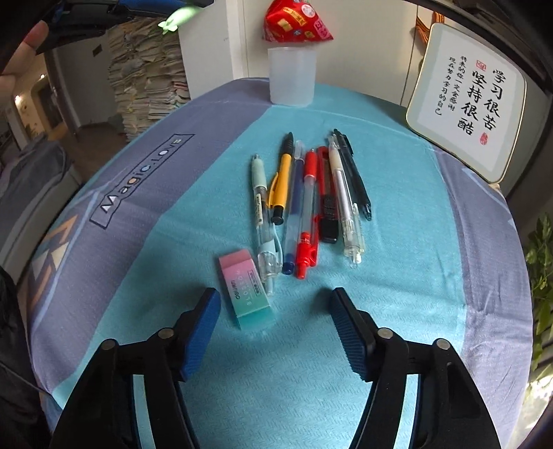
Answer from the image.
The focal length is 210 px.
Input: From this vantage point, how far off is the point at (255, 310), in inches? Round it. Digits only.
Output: 4
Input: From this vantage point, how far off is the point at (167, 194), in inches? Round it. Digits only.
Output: 7
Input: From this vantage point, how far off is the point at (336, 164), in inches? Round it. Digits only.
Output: 7
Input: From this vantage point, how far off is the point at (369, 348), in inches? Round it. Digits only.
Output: 3
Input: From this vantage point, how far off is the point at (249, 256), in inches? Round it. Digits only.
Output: 5
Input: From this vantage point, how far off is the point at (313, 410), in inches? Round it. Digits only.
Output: 3
